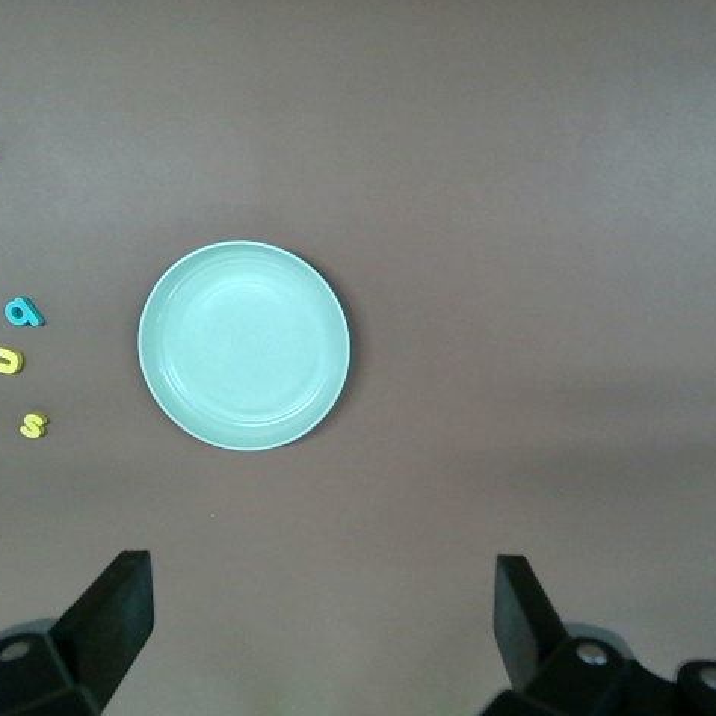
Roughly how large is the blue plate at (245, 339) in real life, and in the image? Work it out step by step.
Actual span ≈ 19.9 cm
Edges: (138, 345), (349, 345)
Apparent span = 349 - 138 = 211 px
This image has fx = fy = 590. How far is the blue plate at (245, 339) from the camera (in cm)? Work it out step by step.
Depth = focal length · actual span / apparent span = 590 · 19.9 / 211 = 55.6 cm
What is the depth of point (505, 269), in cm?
55.7
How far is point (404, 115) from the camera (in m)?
0.534
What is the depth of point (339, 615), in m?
0.621
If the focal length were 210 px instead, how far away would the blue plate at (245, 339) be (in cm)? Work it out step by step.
Depth = focal length · actual span / apparent span = 210 · 19.9 / 211 = 19.8 cm
